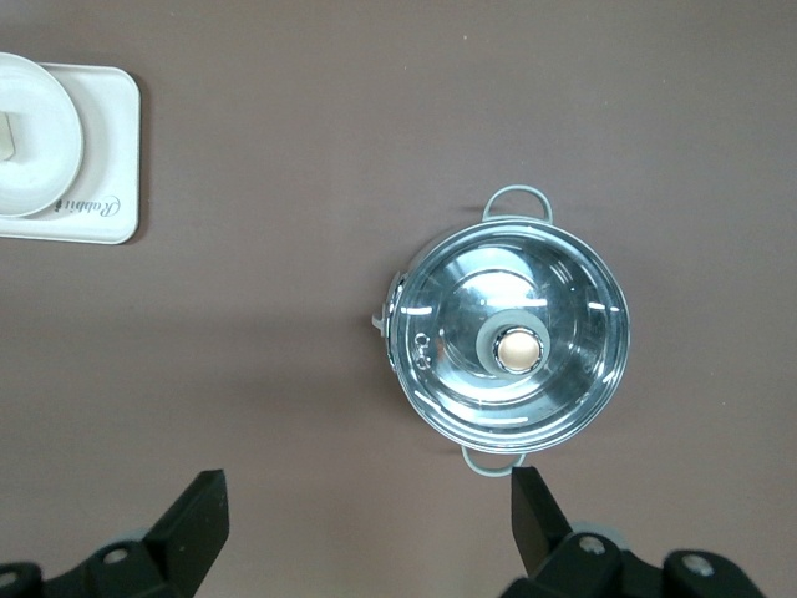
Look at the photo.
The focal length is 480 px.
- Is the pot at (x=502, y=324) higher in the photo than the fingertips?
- Yes.
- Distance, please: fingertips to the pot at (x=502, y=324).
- 304 mm from the fingertips.
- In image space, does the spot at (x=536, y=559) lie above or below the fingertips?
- The spot at (x=536, y=559) appears below the fingertips in the camera image.
